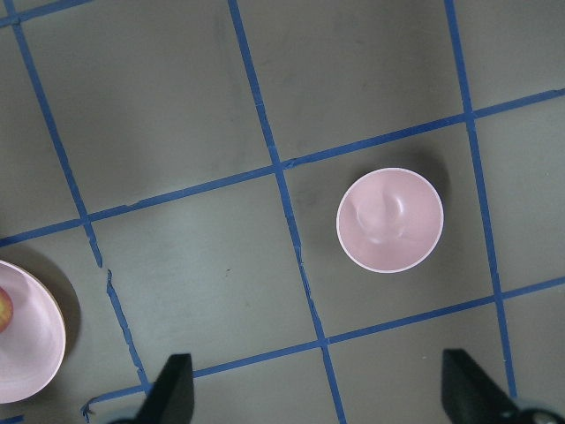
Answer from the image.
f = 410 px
> Find the true width of the bowl at (389, 224). Measure in millimetres.
119mm
> Estimate the distance from the camera to the apple. Measure in millimetres.
500mm
